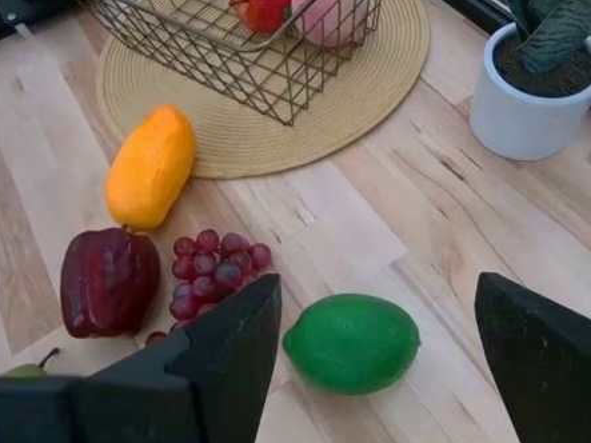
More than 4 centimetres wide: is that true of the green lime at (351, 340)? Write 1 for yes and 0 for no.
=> 1
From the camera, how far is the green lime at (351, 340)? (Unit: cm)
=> around 26.8 centimetres
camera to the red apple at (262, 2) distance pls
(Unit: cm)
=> around 43.6 centimetres
